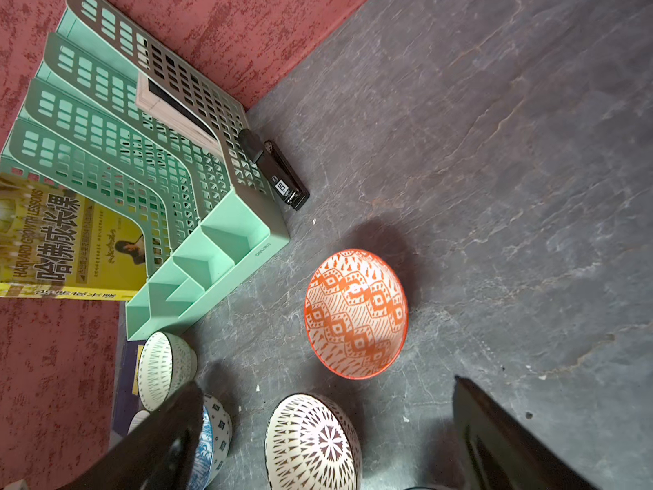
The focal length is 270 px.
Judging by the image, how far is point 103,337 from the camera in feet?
2.404

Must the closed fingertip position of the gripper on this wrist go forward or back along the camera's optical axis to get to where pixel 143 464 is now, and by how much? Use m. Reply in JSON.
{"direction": "back", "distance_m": 0.029}

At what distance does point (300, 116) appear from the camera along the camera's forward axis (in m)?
0.453

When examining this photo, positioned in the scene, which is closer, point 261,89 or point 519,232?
point 519,232

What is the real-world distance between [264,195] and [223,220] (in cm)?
7.2

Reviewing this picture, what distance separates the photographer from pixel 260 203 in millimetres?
410

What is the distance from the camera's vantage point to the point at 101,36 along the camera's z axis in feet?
1.104

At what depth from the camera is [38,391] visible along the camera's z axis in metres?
0.606

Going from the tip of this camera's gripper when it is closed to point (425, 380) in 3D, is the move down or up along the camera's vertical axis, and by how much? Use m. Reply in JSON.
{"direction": "down", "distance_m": 0.078}

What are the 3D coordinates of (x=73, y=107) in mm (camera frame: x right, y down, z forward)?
(-404, -204, 428)

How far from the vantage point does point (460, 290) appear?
276 mm

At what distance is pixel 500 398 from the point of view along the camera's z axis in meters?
0.244

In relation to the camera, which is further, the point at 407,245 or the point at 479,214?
the point at 407,245

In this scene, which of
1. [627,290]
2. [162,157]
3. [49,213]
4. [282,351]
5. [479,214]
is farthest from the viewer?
[162,157]

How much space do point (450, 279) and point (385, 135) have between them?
0.612 feet

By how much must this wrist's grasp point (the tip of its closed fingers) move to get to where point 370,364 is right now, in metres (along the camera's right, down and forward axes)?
(0.044, 0.059, 0.176)

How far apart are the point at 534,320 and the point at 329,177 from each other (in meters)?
0.280

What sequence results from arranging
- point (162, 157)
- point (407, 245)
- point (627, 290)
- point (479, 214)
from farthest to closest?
point (162, 157) → point (407, 245) → point (479, 214) → point (627, 290)

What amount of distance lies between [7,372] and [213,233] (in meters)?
0.590

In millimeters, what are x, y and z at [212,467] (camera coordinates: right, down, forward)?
(-145, 262, 351)

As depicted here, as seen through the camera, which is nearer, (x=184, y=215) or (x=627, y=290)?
(x=627, y=290)

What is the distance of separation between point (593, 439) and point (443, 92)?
12.91 inches

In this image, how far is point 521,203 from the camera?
259mm

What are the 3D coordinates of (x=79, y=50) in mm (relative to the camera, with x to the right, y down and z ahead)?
(-357, -262, 387)

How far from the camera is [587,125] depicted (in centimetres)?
24.1

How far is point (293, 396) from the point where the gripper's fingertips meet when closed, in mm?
229

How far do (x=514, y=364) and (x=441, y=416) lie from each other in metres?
0.081
